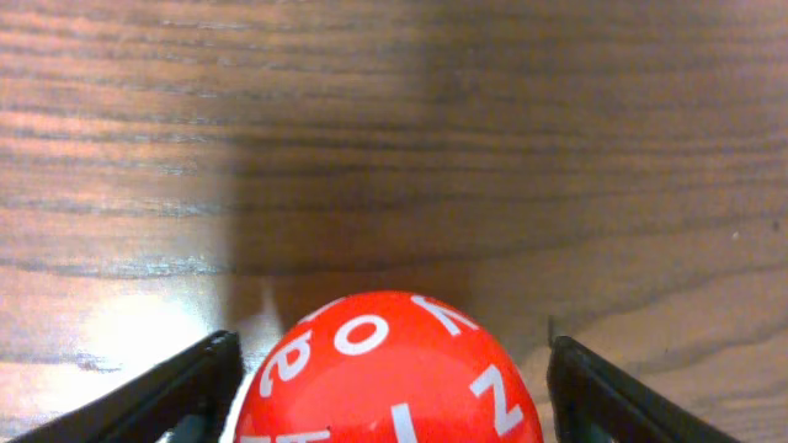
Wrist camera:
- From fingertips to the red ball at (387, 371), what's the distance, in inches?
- 1.1 inches
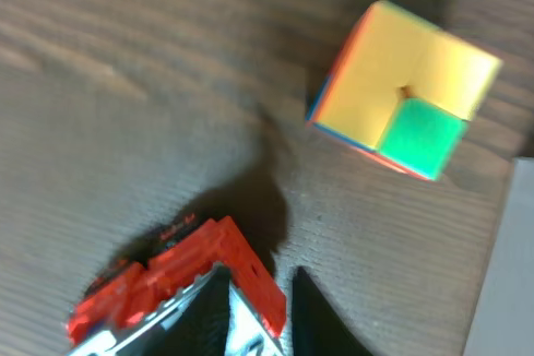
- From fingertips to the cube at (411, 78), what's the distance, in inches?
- 3.6 inches
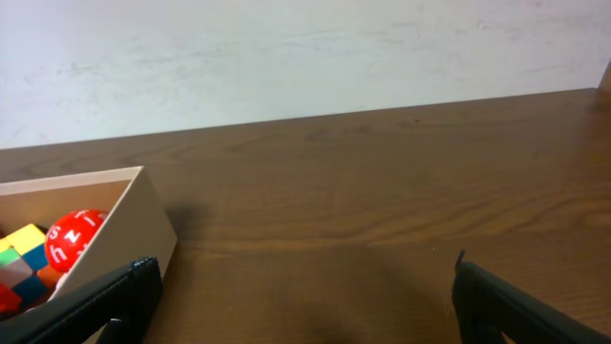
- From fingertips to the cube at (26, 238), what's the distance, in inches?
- 13.9 inches
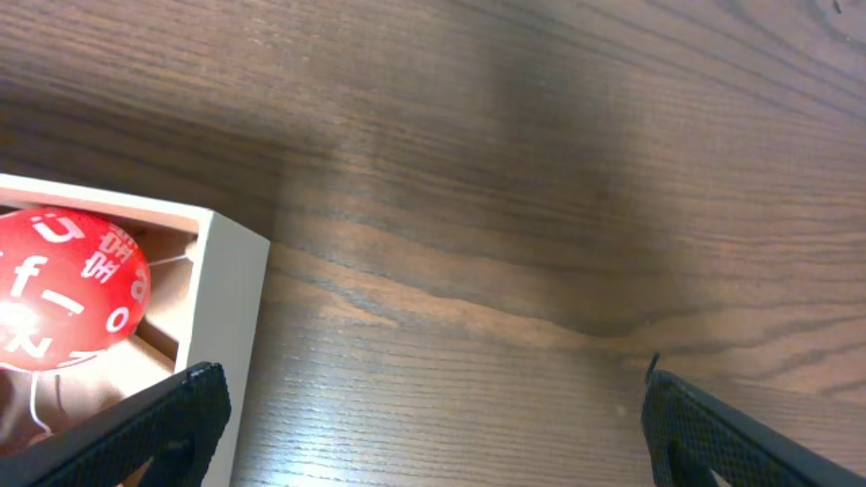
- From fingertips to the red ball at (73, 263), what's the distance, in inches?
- 5.5 inches
